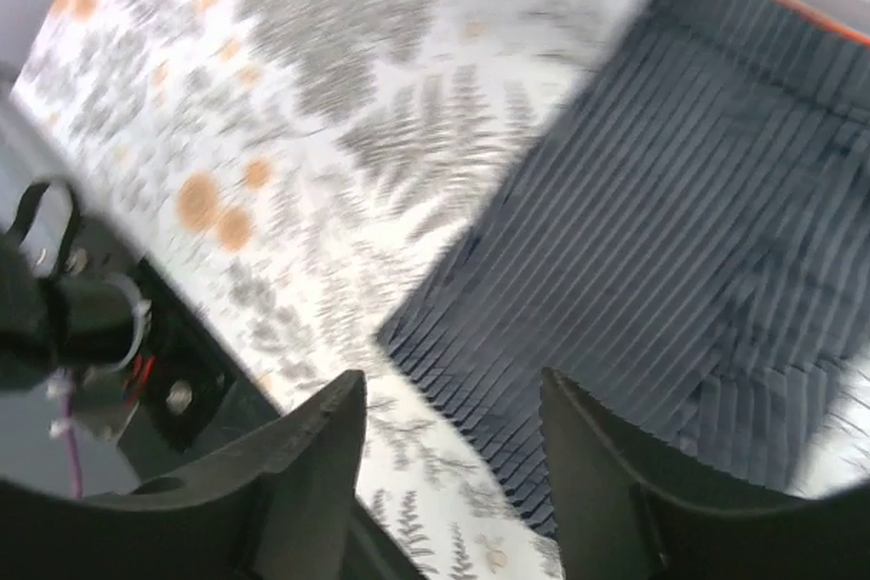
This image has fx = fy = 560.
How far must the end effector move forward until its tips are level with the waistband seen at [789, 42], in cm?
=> 15.8 centimetres
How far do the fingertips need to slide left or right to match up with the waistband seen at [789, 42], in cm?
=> 14.1 centimetres right
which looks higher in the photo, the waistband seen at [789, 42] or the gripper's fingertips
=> The waistband seen at [789, 42]
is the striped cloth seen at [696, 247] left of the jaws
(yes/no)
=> No
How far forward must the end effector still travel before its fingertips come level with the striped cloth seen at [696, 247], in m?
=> 0.099 metres
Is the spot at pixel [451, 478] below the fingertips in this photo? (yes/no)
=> Yes
